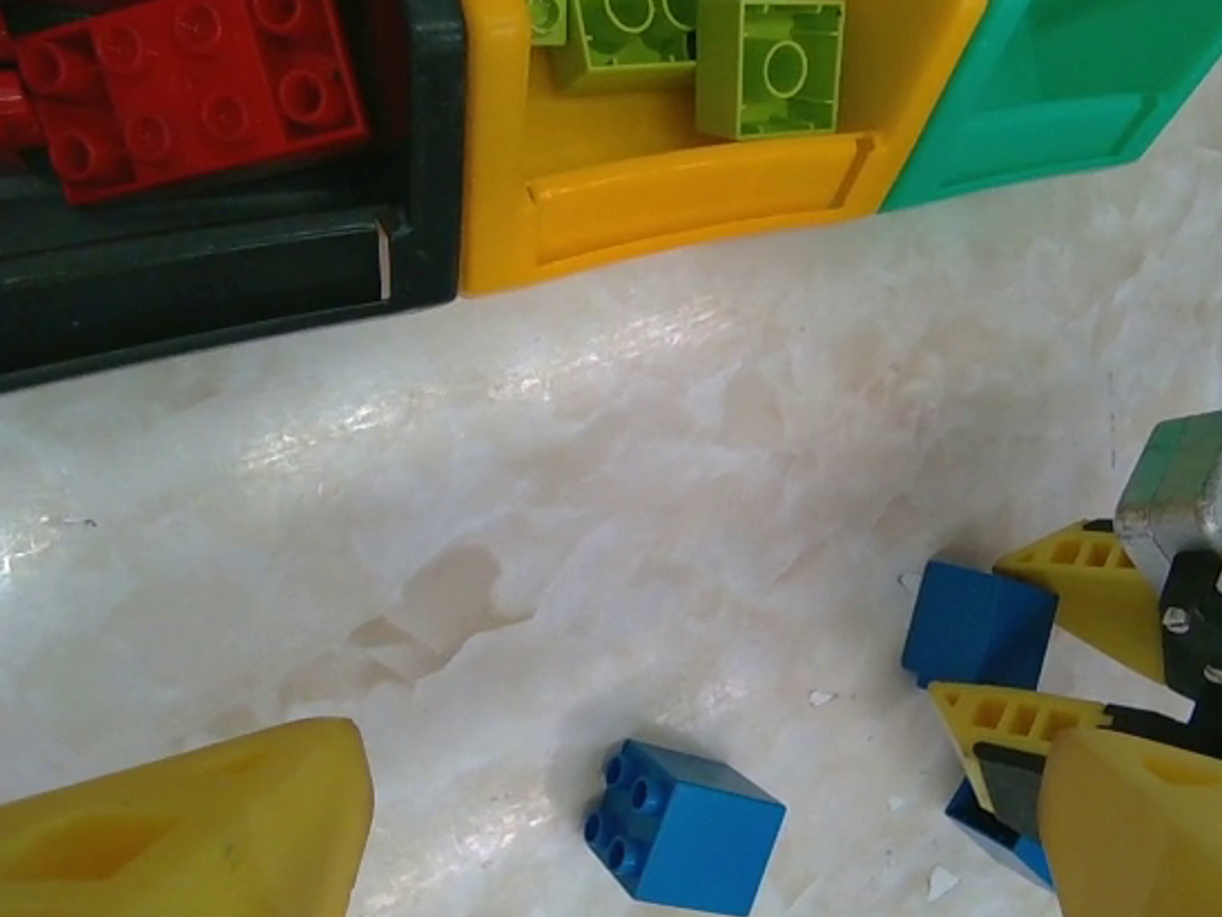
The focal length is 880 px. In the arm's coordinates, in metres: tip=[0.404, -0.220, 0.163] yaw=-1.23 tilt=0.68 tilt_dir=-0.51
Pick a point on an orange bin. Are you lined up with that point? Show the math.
Orange bin: at (583, 184)
Going straight down, the gripper lands at: (400, 574)
Error right in the picture ~ 0.027 m
Error up in the picture ~ 0.089 m
Picture right, in the arm's axes = (cos(yaw), sin(yaw)) = (cos(-1.23), sin(-1.23)) = (0.334, -0.942)
Picture up, in the arm's axes = (-sin(yaw), cos(yaw)) = (0.942, 0.334)
Move = error right * picture right + error up * picture up = 0.027 * (0.334, -0.942) + 0.089 * (0.942, 0.334) = (0.093, 0.004) m
Target = tip + move = (0.404, -0.220) + (0.093, 0.004) = (0.497, -0.216) m
Length of the move = sqrt(0.093**2 + 0.004**2) = 0.093 m
Lined up (within 0.02 m)? 0.093 >= 0.02, so no
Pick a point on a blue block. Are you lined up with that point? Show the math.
Blue block: at (681, 826)
Going straight down, the gripper lands at: (400, 574)
Error right in the picture ~ 0.063 m
Error up in the picture ~ -0.067 m
Picture right, in the arm's axes = (cos(yaw), sin(yaw)) = (cos(-1.23), sin(-1.23)) = (0.334, -0.942)
Picture up, in the arm's axes = (-sin(yaw), cos(yaw)) = (0.942, 0.334)
Move = error right * picture right + error up * picture up = 0.063 * (0.334, -0.942) + (-0.067) * (0.942, 0.334) = (-0.042, -0.082) m
Target = tip + move = (0.404, -0.220) + (-0.042, -0.082) = (0.362, -0.302) m
Length of the move = sqrt((-0.042)**2 + (-0.082)**2) = 0.092 m
Lined up (within 0.02 m)? 0.092 >= 0.02, so no
